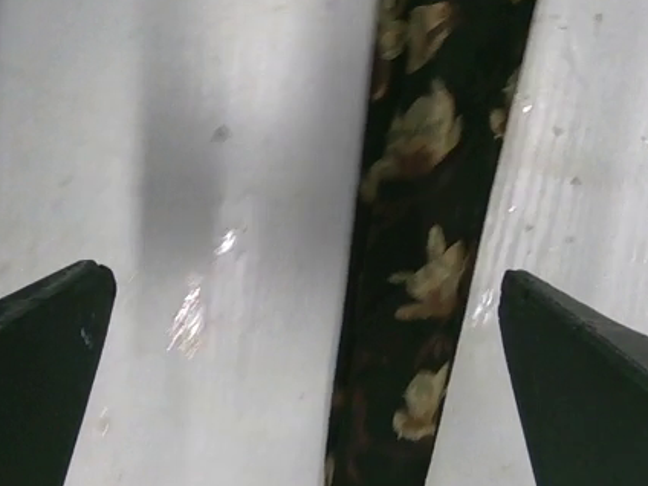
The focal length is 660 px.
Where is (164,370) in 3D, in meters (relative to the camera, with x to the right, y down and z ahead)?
(-0.054, 0.043, 0.228)

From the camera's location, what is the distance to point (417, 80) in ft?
0.652

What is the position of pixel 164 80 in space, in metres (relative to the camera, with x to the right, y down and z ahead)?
(-0.050, -0.051, 0.203)

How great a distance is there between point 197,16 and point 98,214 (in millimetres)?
71

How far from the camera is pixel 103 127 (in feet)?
0.678

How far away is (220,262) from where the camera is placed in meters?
0.218

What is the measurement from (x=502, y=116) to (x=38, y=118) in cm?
14.6

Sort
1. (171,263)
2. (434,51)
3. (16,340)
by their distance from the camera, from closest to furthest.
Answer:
(16,340), (434,51), (171,263)

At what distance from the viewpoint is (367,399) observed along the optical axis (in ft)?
0.754

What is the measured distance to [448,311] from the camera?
222mm

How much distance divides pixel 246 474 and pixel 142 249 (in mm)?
88

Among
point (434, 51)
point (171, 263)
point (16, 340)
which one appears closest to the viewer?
point (16, 340)

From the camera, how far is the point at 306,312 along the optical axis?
0.733 ft

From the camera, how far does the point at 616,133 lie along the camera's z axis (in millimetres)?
209

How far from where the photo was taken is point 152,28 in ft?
0.654

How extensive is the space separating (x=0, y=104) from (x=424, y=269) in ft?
0.474

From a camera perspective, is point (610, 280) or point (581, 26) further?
point (610, 280)

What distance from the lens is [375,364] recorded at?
22.6cm

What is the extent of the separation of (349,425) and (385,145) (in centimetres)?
9.7

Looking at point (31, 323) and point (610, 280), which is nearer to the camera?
point (31, 323)

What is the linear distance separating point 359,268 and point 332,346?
29 millimetres

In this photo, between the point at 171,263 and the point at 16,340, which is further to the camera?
the point at 171,263

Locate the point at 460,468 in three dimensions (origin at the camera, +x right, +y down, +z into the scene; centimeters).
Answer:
(4.9, 8.0, 23.9)
